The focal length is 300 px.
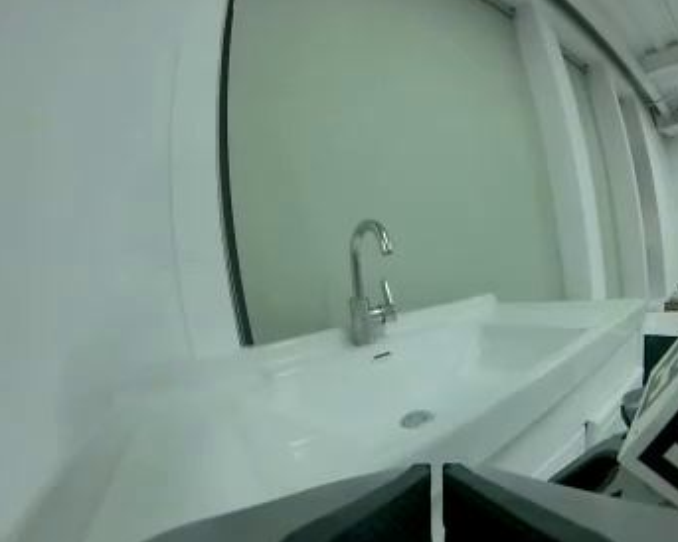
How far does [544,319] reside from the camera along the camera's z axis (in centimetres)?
58.0

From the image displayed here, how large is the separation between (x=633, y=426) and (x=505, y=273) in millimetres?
1216

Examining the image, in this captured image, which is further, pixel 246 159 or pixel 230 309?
pixel 246 159

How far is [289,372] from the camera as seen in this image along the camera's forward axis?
0.596 meters

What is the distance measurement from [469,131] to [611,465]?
52.49 inches

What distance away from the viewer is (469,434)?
0.621 feet

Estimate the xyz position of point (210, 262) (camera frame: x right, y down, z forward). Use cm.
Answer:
(-26.5, -2.2, 63.7)

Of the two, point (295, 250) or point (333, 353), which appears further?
point (295, 250)

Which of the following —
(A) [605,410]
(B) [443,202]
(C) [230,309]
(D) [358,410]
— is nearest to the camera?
(A) [605,410]

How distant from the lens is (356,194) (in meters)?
0.951

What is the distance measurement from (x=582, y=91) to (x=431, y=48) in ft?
5.520

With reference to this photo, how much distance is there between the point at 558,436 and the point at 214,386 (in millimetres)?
604

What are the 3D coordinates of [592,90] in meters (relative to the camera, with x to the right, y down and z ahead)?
(1.935, -1.662, 1.782)

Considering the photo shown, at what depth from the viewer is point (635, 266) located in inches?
62.57

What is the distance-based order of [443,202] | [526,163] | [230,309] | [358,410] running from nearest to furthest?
[358,410] < [230,309] < [443,202] < [526,163]

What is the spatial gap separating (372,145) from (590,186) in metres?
1.284

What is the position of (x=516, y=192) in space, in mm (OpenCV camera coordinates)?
(810, -405, 1246)

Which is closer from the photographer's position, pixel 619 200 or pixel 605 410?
pixel 605 410

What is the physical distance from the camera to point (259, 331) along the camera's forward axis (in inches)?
31.86

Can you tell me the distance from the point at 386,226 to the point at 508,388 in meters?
0.789

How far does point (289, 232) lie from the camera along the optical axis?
86.9 cm

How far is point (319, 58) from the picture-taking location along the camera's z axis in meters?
0.956

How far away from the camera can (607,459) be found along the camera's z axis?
0.399ft
